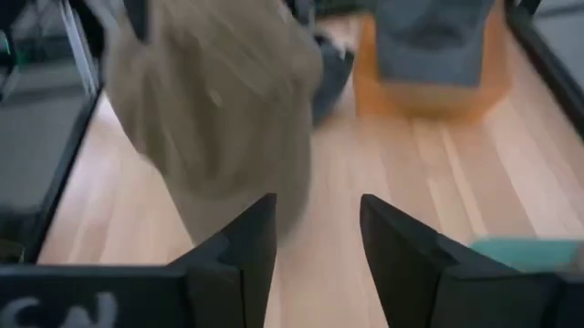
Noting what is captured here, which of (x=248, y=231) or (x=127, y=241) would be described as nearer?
(x=248, y=231)

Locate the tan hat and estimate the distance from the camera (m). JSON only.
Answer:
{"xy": [210, 108], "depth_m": 0.163}

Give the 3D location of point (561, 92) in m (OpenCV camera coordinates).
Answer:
(0.362, -0.094, 0.392)

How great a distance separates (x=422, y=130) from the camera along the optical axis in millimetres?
403

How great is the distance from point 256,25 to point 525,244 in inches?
11.22

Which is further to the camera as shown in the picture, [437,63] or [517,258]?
[437,63]

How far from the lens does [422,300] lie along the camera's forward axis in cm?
6.5

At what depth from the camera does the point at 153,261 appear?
0.37 m

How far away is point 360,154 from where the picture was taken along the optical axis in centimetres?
39.9

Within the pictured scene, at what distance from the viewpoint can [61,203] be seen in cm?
43.7

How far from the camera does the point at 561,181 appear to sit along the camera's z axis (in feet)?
1.11

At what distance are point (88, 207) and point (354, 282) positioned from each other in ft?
1.25

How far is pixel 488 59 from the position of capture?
0.40 m

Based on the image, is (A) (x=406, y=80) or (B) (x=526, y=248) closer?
(B) (x=526, y=248)

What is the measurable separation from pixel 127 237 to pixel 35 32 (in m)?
0.56

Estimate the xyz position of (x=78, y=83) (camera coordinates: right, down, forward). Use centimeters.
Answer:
(-41.0, -15.4, 56.9)

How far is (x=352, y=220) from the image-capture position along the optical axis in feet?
1.17

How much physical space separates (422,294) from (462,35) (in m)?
0.41
